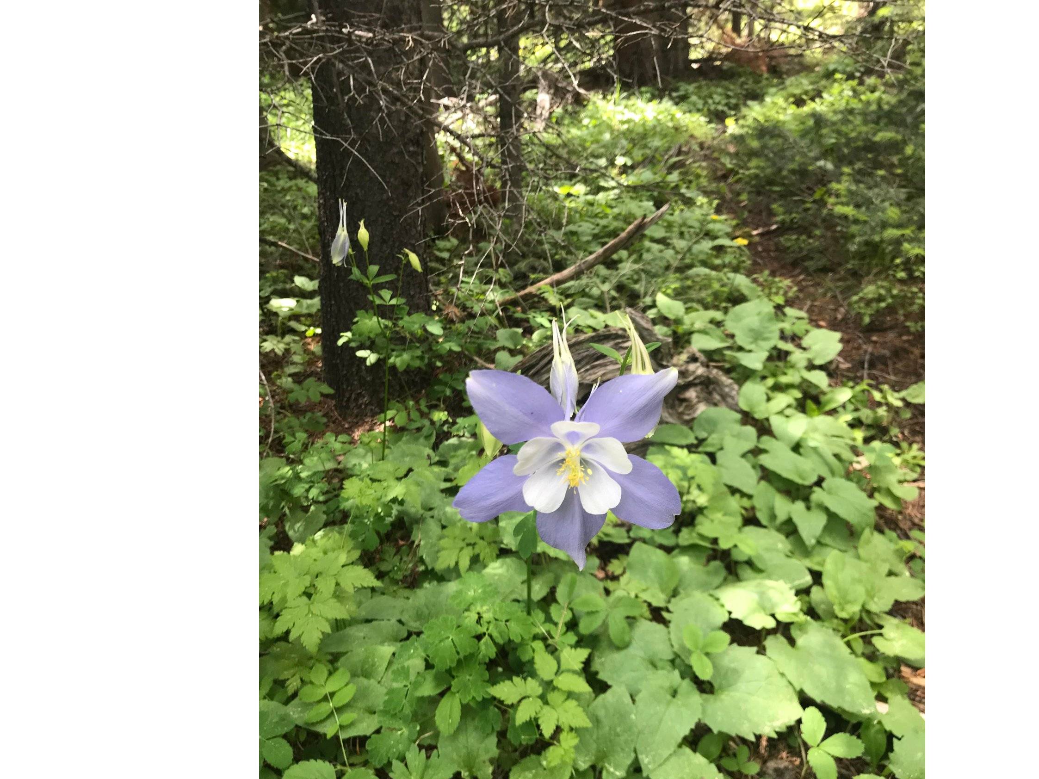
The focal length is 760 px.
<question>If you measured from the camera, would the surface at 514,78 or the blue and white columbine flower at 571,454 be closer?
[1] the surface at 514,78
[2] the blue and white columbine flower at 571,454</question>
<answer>2</answer>
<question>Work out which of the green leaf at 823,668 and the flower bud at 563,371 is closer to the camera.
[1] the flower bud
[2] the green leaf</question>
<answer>1</answer>
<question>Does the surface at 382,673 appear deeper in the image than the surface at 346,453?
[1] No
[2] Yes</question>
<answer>1</answer>
